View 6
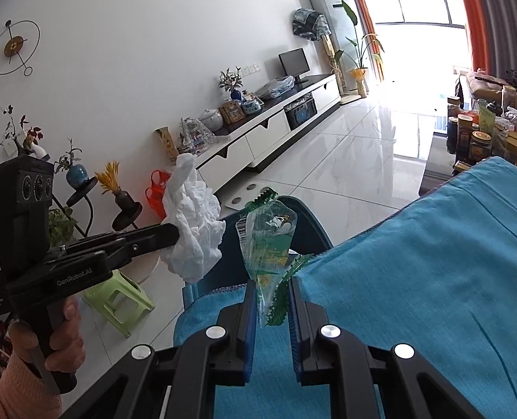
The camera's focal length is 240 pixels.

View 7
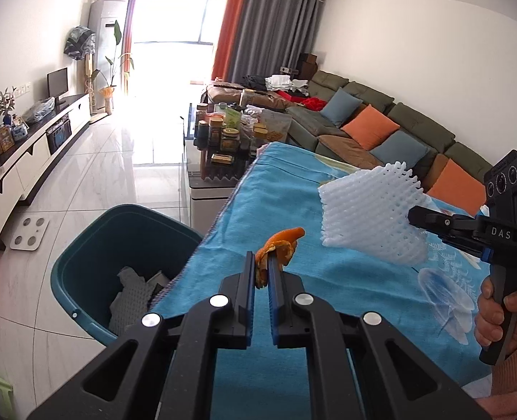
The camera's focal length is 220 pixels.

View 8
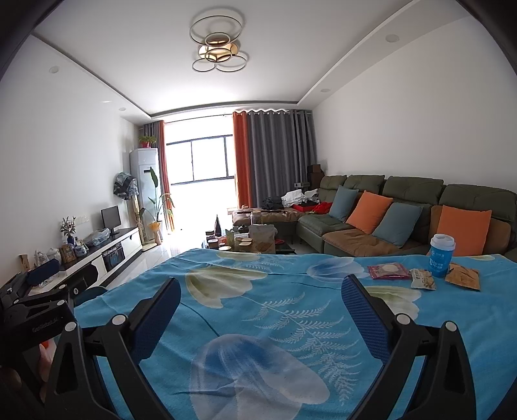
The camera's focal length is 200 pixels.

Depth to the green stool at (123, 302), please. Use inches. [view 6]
48.5 in
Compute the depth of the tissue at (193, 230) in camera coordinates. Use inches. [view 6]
7.8 in
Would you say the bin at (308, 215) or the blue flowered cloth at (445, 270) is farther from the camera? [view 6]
the bin
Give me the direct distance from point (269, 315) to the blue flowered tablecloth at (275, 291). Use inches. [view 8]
2.5 in
